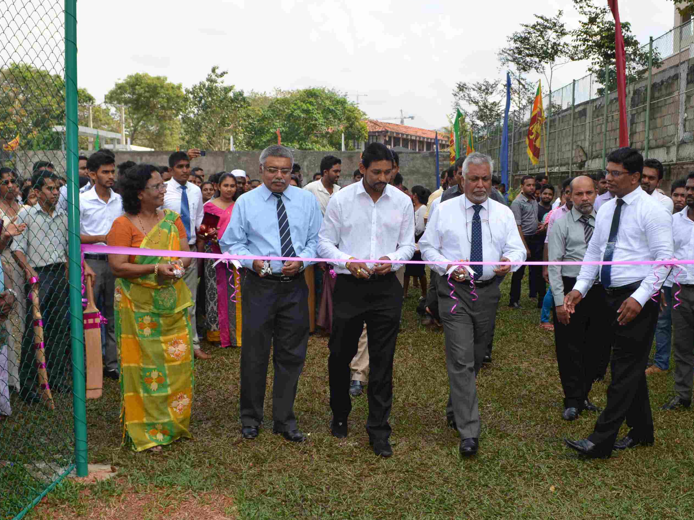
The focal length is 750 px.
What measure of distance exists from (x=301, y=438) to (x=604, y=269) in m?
2.32

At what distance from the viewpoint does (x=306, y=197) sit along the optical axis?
531cm

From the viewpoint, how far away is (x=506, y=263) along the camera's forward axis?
15.6 ft

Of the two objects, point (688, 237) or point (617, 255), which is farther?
point (688, 237)

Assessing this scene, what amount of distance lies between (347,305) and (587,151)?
14177mm

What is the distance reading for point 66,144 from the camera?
13.8ft

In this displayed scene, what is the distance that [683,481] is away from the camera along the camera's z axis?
4.36m

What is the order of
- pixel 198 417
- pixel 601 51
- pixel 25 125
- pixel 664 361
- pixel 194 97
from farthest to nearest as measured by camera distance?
pixel 194 97, pixel 601 51, pixel 664 361, pixel 198 417, pixel 25 125

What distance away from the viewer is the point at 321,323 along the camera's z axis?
8486 millimetres

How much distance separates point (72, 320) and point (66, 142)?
3.40 ft

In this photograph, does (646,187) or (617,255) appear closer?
(617,255)

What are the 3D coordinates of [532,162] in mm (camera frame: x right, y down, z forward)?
(4690, -2478, 18829)

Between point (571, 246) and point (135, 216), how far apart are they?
346cm

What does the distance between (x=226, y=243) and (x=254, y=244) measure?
0.19m

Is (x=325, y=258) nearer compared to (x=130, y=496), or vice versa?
(x=130, y=496)

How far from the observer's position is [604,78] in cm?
1626

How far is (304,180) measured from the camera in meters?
24.1

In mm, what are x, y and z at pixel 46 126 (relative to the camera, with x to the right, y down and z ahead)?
(-1600, -714, 4042)

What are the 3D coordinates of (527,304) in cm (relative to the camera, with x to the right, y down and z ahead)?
(260, 65, 1073)

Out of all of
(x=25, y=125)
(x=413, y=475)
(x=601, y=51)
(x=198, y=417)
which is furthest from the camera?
(x=601, y=51)

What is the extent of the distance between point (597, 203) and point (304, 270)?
10.7 feet

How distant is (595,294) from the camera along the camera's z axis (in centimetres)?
548

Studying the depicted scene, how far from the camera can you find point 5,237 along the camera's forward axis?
4.81m
